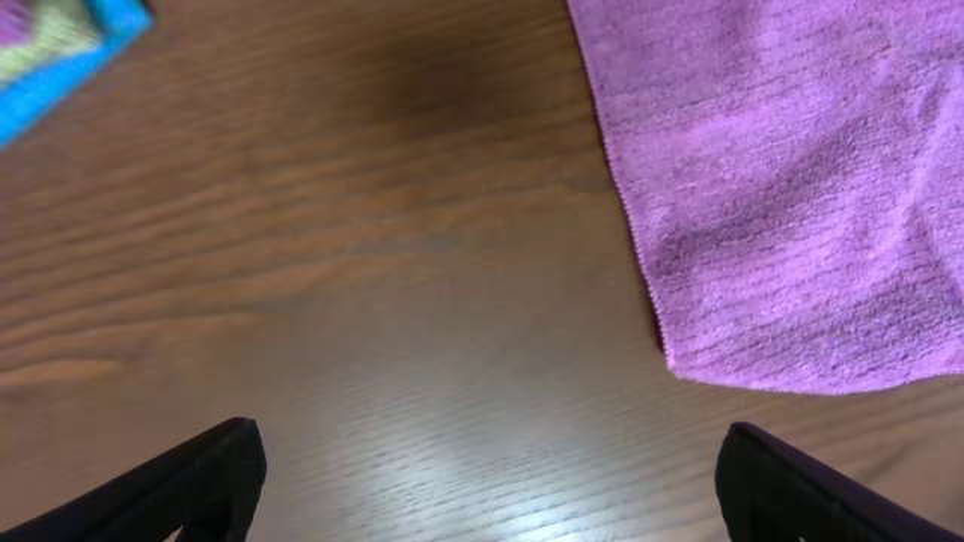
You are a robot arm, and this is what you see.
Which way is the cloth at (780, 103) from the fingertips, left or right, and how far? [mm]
right by 150 mm

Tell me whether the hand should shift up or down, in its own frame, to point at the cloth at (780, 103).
up

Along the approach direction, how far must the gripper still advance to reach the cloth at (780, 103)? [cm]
~18.8 cm

